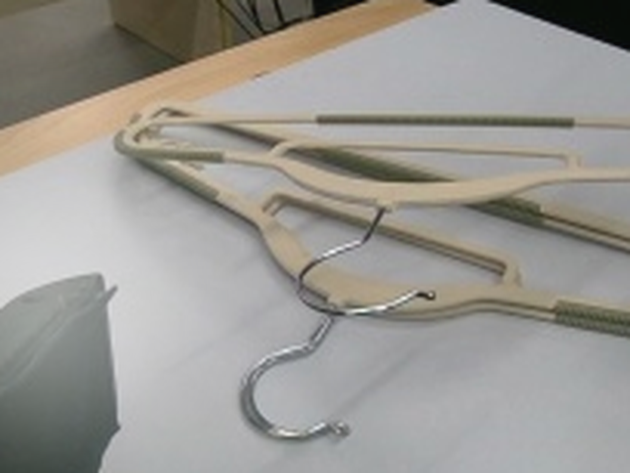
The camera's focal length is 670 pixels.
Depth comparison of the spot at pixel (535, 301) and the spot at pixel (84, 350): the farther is the spot at pixel (535, 301).
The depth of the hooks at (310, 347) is 12.6 inches.
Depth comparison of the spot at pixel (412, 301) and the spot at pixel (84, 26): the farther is the spot at pixel (84, 26).
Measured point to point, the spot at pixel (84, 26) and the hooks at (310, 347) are 79.8 inches apart.
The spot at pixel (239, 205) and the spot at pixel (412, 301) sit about 4.7 inches from each other.
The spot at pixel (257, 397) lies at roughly 11.7 inches from the camera.
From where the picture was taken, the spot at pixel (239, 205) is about 15.5 inches away.
